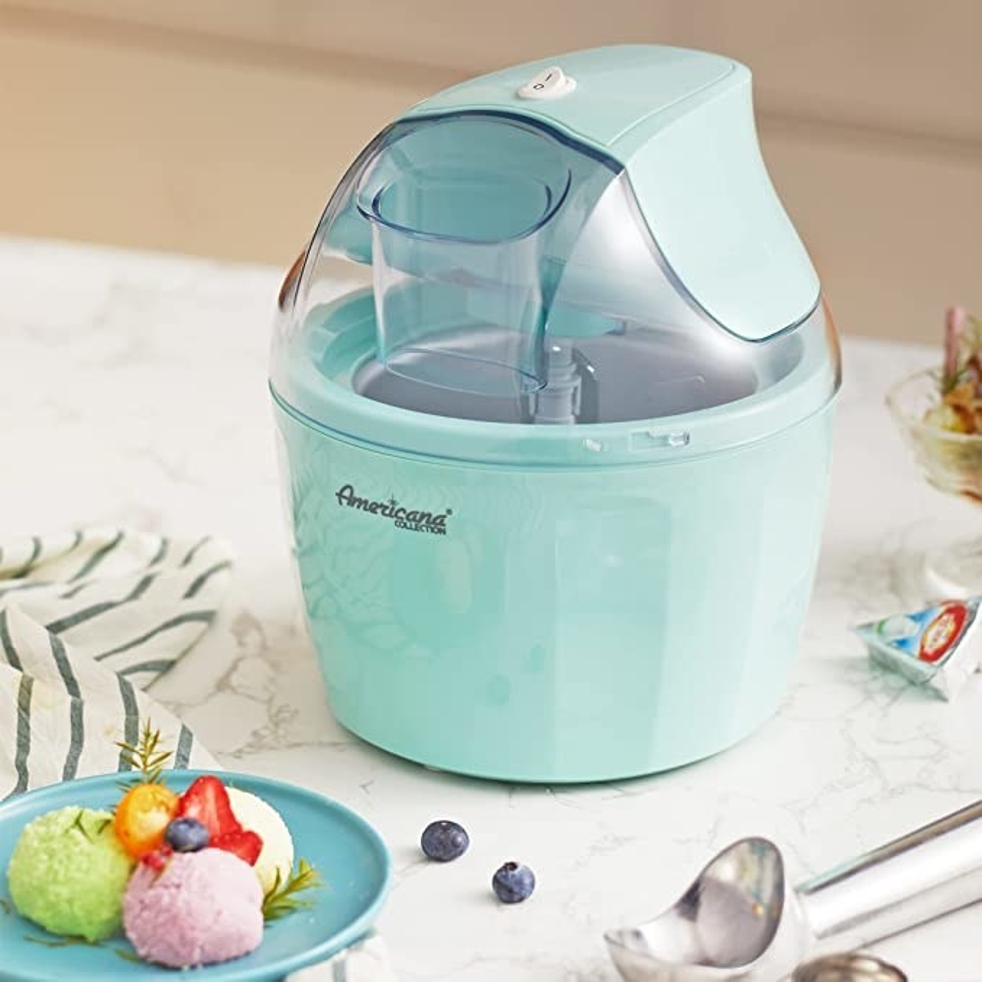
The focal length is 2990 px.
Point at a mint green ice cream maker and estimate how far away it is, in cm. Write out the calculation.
Pixel: (560, 423)
Opposite edges: (537, 775), (583, 52)
Size in the image = √((583 − 537)² + (775 − 52)²) = 724 px
Real size ≈ 28.9 cm
Distance from the camera = focal length × real size / size in the image = 2990 × 28.9 / 724 = 119.4 cm
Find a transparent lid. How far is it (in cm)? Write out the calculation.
Pixel: (511, 289)
Opposite edges: (311, 246), (836, 359)
Size in the image = √((836 − 311)² + (359 − 246)²) = 537 px
Real size ≈ 21.3 cm
Distance from the camera = focal length × real size / size in the image = 2990 × 21.3 / 537 = 118.6 cm
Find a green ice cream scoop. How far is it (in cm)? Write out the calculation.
Pixel: (70, 874)
Opposite edges: (55, 812), (88, 940)
Size in the image = √((88 − 55)² + (940 − 812)²) = 132 px
Real size ≈ 4.8 cm
Distance from the camera = focal length × real size / size in the image = 2990 × 4.8 / 132 = 108.7 cm
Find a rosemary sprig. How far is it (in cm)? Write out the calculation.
Pixel: (145, 757)
Opposite edges: (141, 783), (149, 720)
Size in the image = √((149 − 141)² + (783 − 720)²) = 64 px
Real size ≈ 2.5 cm
Distance from the camera = focal length × real size / size in the image = 2990 × 2.5 / 64 = 116.8 cm
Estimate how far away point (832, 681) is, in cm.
133.9
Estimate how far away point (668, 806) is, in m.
1.226
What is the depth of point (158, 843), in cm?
107.8
